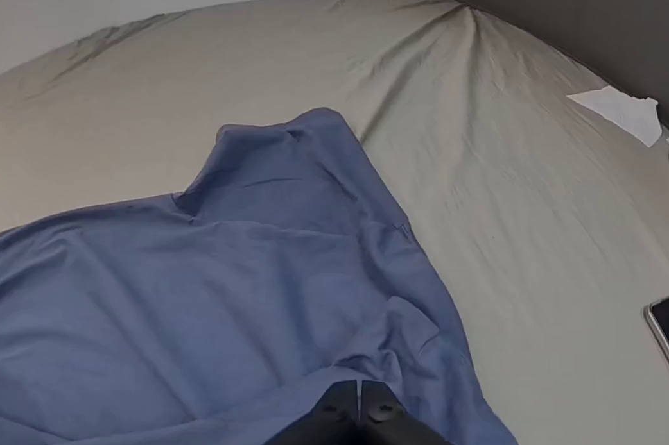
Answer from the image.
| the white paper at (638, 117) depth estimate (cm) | 48.1 |
